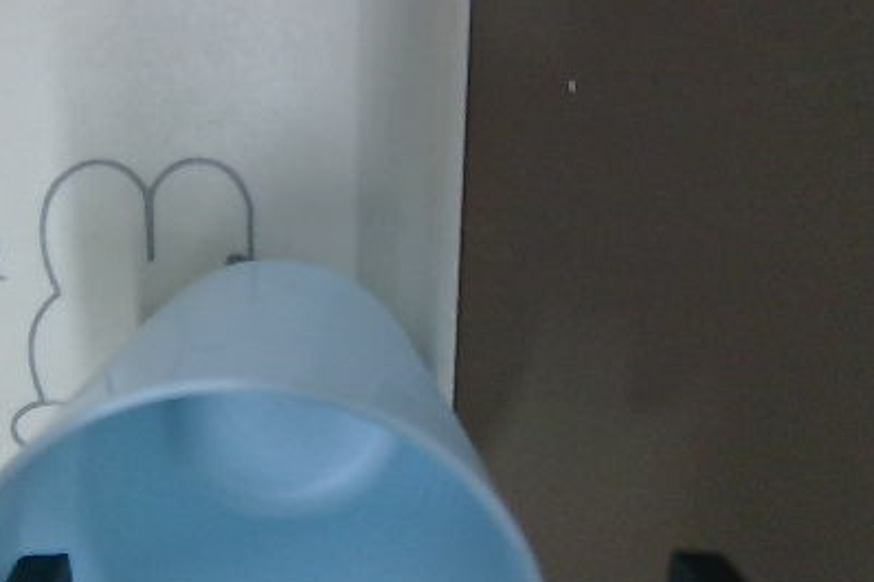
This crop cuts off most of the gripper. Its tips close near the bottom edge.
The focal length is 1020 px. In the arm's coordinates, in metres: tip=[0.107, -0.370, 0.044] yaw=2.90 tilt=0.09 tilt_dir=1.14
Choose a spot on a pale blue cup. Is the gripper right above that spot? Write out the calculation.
Pale blue cup: at (253, 539)
Spot straight below the gripper: (369, 454)
Gap right in the picture ≈ -0.023 m
Gap up in the picture ≈ -0.012 m
Picture right, in the arm's axes = (cos(yaw), sin(yaw)) = (cos(2.90), sin(2.90)) = (-0.971, 0.239)
Picture up, in the arm's axes = (-sin(yaw), cos(yaw)) = (-0.239, -0.971)
Move = gap right × picture right + gap up × picture up = -0.023 × (-0.971, 0.239) + (-0.012) × (-0.239, -0.971) = (0.025, 0.006) m
Target = tip + move = (0.107, -0.370) + (0.025, 0.006) = (0.132, -0.364) m
Length of the move = √(0.025² + 0.006²) = 0.026 m
Lined up (within 0.02 m)? 0.026 ≥ 0.02, so no
